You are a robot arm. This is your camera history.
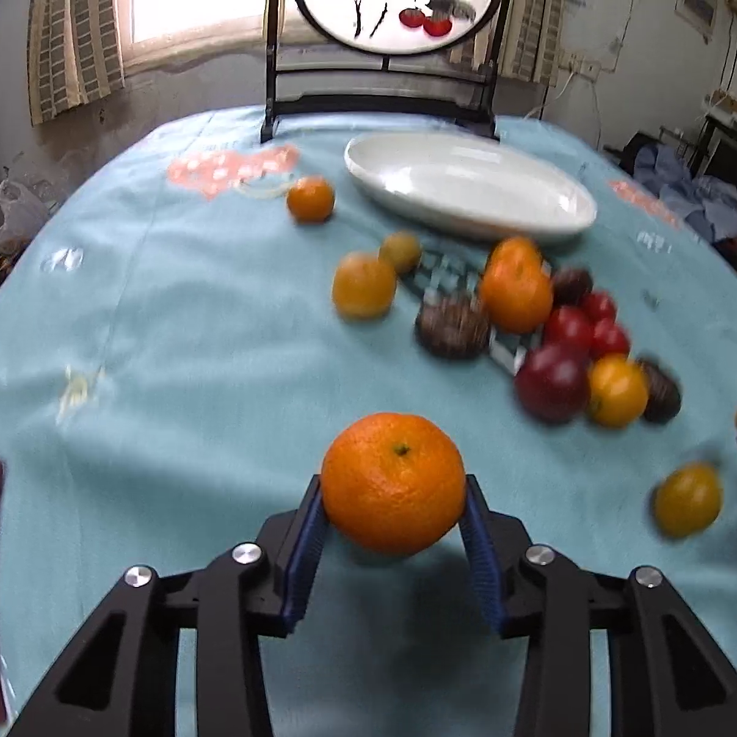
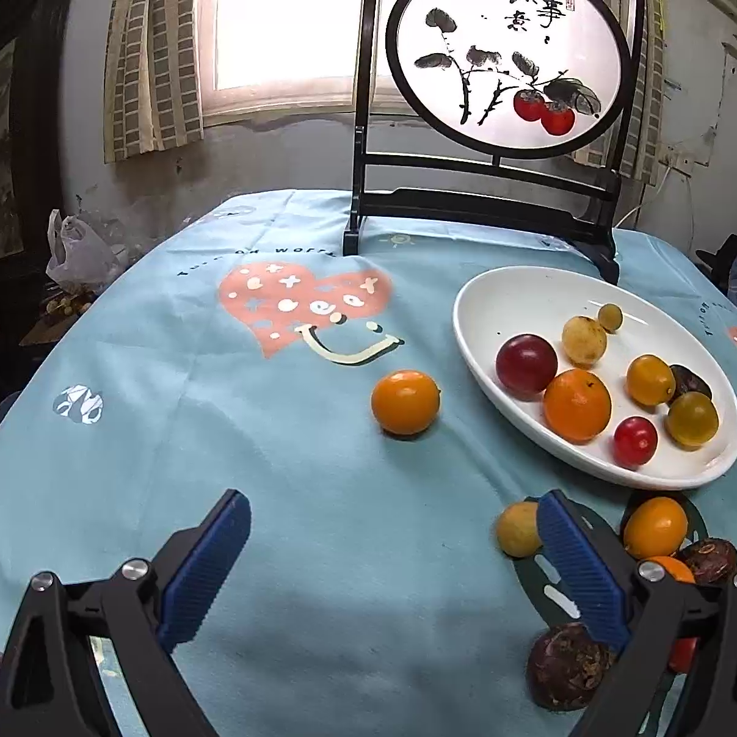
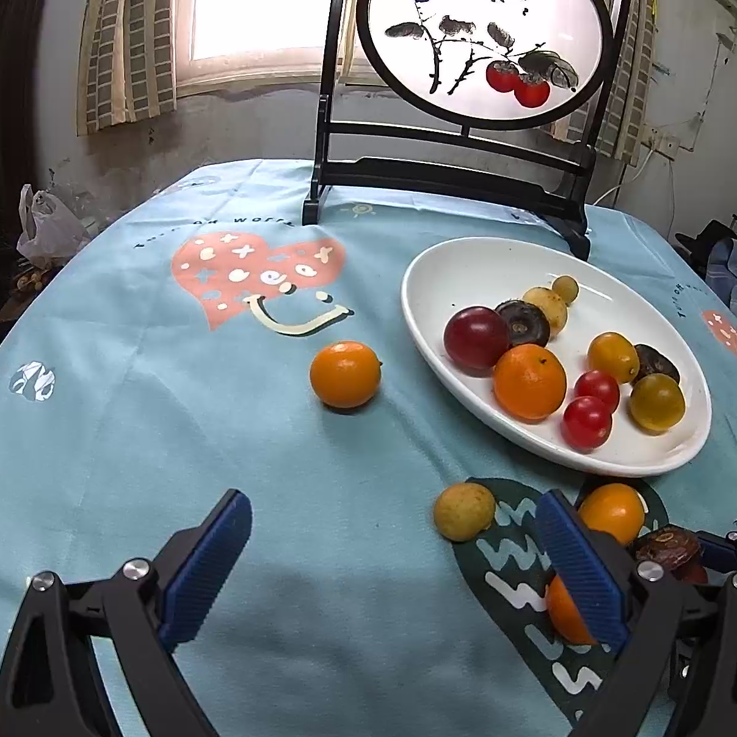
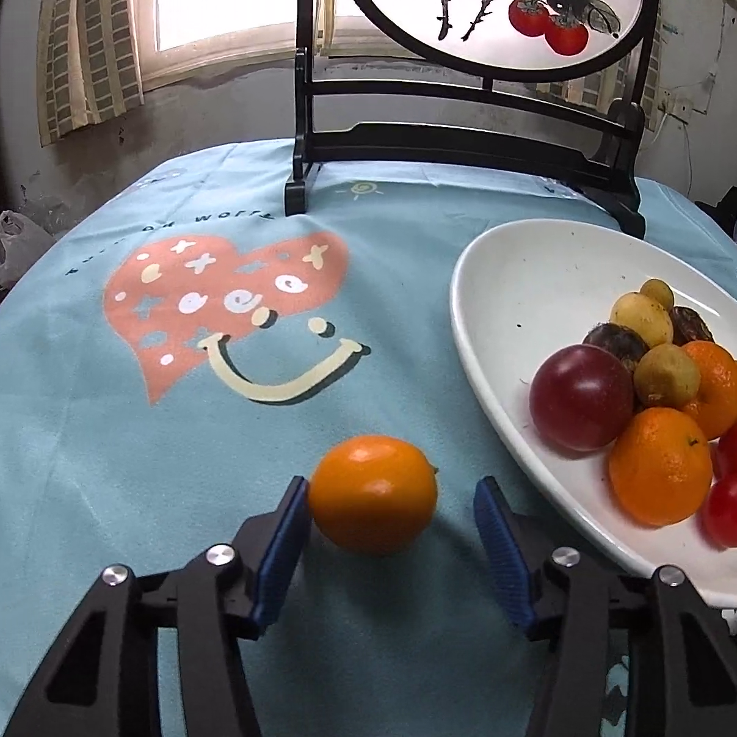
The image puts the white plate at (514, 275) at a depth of 201mm.
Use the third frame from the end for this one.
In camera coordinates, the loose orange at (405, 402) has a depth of 204mm.
